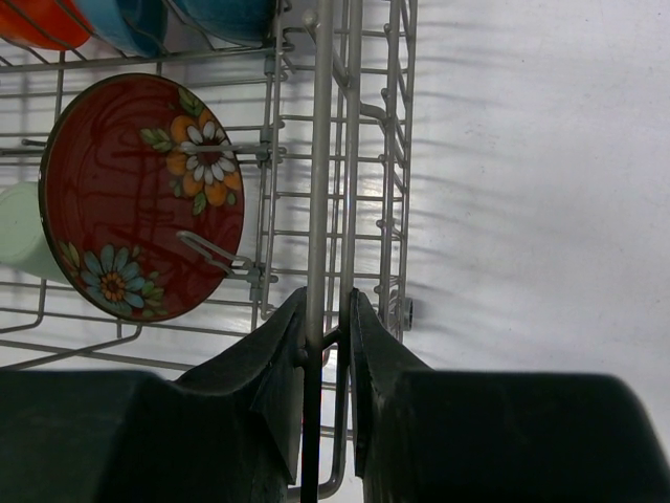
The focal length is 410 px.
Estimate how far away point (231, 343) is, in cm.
38.1
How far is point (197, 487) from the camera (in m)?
0.046
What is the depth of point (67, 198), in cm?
21.5
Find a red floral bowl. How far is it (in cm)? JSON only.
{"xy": [141, 199], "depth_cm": 25.1}
